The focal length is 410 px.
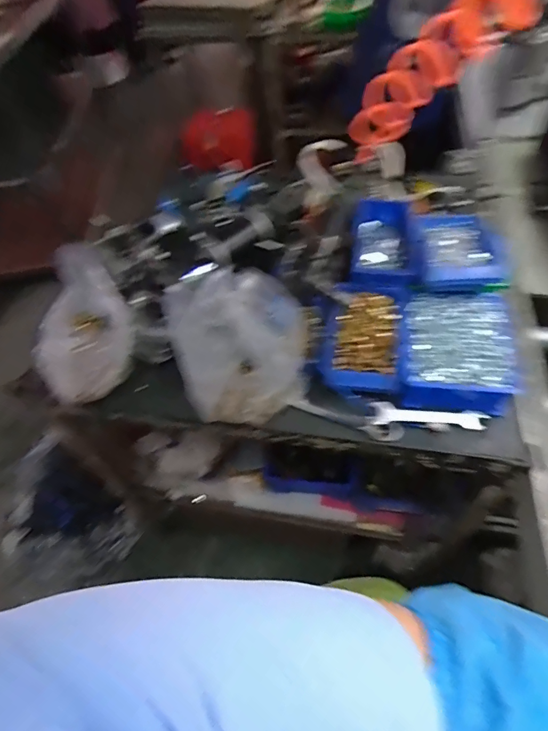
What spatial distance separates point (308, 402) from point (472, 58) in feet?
4.120

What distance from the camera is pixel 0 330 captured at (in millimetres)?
1868

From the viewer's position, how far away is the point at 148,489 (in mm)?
1027

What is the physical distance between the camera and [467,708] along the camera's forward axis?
8.00 inches

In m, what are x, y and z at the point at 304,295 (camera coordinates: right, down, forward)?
(0.047, -0.108, 0.645)

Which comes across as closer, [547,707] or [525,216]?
[547,707]

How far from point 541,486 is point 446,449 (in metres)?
0.120

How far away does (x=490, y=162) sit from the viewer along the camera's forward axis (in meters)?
1.057

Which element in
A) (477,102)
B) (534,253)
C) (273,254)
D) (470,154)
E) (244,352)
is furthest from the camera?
(477,102)

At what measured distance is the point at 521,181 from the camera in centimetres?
100.6

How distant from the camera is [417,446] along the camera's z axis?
0.590 m

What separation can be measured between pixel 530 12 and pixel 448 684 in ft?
5.052

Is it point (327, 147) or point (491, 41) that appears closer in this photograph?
point (327, 147)

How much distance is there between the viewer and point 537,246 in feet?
2.956

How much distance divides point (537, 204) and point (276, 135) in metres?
1.519

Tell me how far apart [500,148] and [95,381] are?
3.712ft

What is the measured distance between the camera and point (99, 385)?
2.120ft

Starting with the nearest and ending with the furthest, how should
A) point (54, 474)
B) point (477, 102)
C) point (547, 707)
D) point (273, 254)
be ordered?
point (547, 707) < point (273, 254) < point (477, 102) < point (54, 474)

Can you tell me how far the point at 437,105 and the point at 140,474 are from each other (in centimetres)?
144.2

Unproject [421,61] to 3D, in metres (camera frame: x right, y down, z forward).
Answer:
(0.209, -0.431, 0.590)

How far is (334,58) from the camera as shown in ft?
7.052

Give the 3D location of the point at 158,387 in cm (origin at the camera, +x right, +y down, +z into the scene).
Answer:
(-20.7, 4.0, 74.0)

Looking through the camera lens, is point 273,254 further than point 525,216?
No
